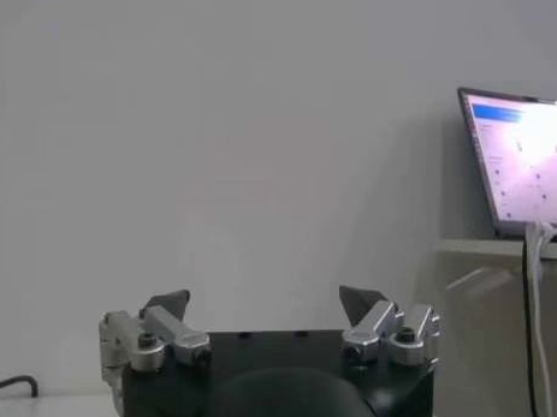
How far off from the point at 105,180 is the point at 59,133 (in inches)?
3.56

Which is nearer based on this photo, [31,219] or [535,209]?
[31,219]

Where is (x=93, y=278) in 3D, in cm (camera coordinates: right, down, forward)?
(-26.9, 10.1, 56.2)

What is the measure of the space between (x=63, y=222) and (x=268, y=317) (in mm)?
338

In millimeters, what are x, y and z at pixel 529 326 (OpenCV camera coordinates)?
(288, 136, 472)

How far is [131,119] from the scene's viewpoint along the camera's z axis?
1.910ft

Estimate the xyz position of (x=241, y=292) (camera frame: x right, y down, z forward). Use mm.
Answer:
(-59, 131, 618)

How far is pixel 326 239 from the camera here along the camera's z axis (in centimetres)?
66.0

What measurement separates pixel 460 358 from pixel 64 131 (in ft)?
2.432

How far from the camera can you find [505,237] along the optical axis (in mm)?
629

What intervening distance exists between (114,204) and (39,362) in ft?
0.799

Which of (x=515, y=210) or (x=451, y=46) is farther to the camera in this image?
(x=451, y=46)

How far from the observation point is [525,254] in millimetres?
489

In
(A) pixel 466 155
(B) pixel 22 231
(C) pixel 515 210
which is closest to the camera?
(B) pixel 22 231

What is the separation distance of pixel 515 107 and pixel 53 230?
31.91 inches

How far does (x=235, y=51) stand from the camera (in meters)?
0.632

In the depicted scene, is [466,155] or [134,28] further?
[466,155]

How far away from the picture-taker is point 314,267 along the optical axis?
2.141 feet

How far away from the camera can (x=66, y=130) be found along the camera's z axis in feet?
1.817

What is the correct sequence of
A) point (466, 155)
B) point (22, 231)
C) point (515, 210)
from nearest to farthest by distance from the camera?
point (22, 231)
point (515, 210)
point (466, 155)

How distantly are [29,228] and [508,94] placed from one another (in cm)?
84.0

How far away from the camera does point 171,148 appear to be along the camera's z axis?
598 mm

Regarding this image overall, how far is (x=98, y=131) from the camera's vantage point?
0.567 metres
